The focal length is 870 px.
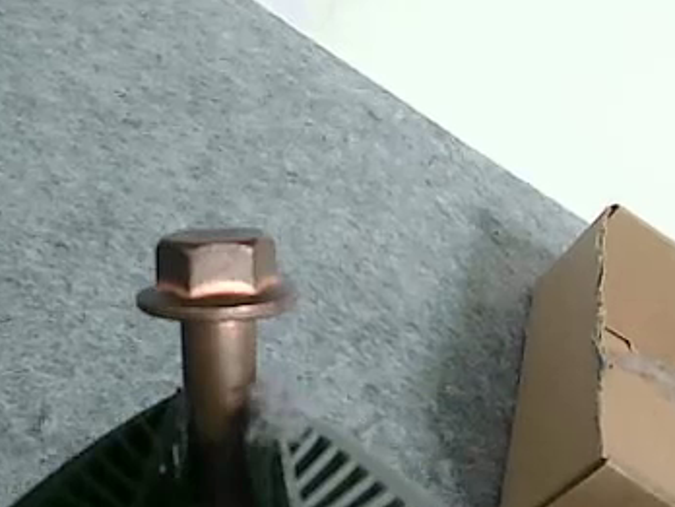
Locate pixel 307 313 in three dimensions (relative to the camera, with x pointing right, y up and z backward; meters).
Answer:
(-0.011, -0.021, -0.311)

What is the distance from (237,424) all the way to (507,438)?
0.693 ft

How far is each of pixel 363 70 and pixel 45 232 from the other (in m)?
0.237

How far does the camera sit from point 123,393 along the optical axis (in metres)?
0.244

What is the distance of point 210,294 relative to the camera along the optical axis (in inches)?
4.67

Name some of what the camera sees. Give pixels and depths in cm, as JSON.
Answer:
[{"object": "copper bolt", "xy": [216, 335], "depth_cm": 12.0}]

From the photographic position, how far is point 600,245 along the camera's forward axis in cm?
35.3

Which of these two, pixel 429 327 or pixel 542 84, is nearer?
pixel 429 327

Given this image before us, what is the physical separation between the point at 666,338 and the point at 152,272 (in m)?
0.231

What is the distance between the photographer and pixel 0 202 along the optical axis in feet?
0.891

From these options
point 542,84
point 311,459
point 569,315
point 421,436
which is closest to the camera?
point 311,459

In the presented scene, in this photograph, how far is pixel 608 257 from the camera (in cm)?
38.0

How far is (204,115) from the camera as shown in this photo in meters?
0.366

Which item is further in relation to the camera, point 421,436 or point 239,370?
point 421,436

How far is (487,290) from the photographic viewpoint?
380 millimetres

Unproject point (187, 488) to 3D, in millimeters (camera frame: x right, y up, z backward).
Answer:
(-22, -34, -125)

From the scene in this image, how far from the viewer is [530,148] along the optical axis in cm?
46.2

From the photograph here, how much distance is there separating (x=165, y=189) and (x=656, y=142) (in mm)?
251
